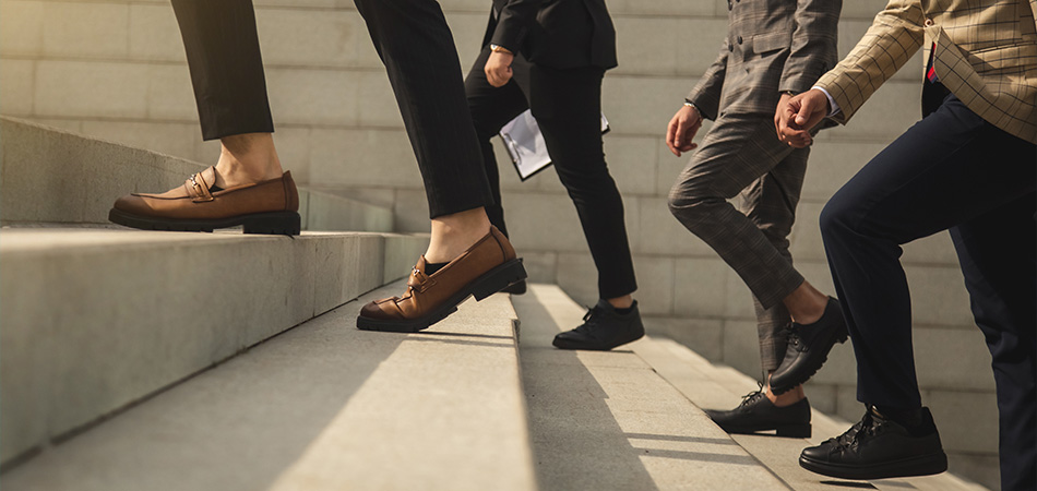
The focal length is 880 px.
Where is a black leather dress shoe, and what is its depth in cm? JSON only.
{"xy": [879, 451], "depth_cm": 148.4}
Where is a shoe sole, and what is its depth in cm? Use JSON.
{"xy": [209, 226], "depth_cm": 144.9}
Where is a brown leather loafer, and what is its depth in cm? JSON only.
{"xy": [215, 208], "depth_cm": 144.7}
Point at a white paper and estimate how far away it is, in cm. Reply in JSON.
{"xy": [528, 144], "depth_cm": 288.2}
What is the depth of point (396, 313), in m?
1.478
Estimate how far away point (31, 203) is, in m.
1.409
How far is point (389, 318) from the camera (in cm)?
147.6
